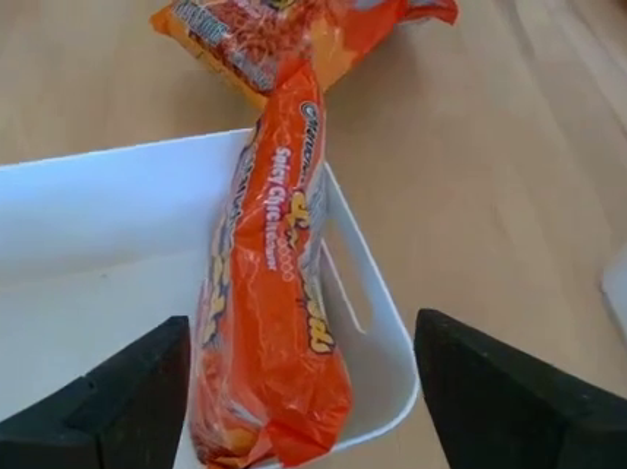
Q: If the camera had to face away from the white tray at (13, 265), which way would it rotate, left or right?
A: right
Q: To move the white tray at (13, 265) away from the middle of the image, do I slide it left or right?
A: left
